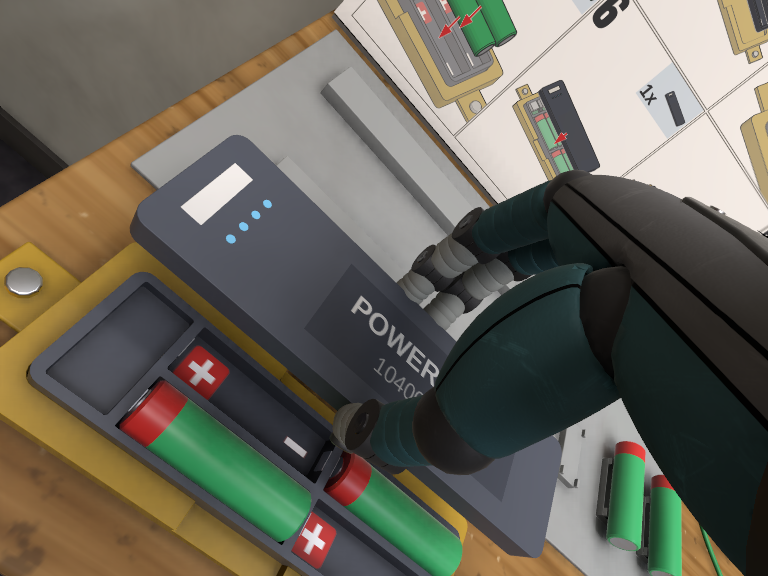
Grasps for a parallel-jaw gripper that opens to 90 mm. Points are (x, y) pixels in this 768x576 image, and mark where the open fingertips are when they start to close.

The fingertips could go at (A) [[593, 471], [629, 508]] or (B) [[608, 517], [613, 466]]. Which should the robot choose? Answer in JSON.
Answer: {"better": "A", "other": "too_narrow"}

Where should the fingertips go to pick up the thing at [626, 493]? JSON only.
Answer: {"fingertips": [[609, 425], [612, 569]]}

